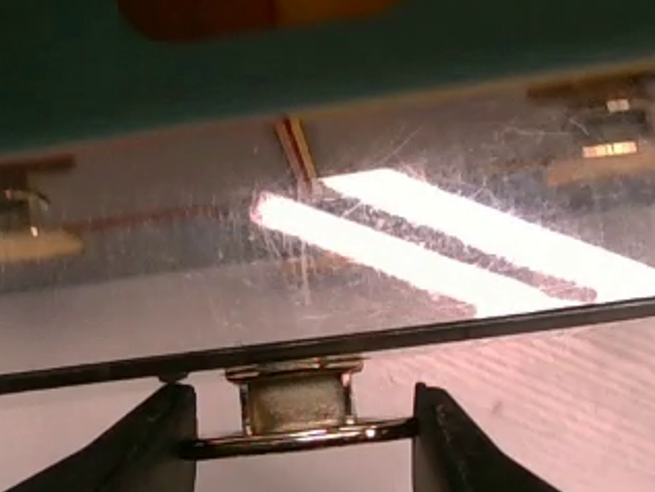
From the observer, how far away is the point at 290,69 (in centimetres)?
18.5

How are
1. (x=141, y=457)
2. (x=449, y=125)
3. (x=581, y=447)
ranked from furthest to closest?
(x=581, y=447) → (x=449, y=125) → (x=141, y=457)

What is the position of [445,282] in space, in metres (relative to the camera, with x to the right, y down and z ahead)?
(0.048, 0.015, 0.332)

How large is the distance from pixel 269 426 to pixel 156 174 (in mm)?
102

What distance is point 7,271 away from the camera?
343mm

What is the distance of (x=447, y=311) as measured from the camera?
330 millimetres

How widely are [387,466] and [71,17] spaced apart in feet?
0.681

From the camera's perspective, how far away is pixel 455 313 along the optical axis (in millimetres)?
329

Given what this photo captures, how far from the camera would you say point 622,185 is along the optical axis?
33.3 centimetres

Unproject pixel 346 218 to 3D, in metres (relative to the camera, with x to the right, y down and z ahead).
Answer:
(0.008, -0.011, 0.339)

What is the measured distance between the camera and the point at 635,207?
33.2 centimetres

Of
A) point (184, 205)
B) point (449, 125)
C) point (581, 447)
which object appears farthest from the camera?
point (581, 447)

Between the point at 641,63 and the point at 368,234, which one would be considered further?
the point at 368,234

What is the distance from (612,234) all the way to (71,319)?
0.227m

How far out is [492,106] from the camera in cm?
19.7

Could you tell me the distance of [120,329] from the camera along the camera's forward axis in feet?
1.110

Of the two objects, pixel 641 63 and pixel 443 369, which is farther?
pixel 443 369

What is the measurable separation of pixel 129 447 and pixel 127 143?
0.100m

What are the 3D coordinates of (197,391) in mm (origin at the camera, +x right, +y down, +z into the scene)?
(-54, 60, 333)

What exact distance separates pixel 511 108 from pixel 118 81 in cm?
9.2

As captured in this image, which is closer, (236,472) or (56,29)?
(56,29)

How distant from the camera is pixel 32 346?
0.340m

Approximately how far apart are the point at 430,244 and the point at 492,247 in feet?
0.083
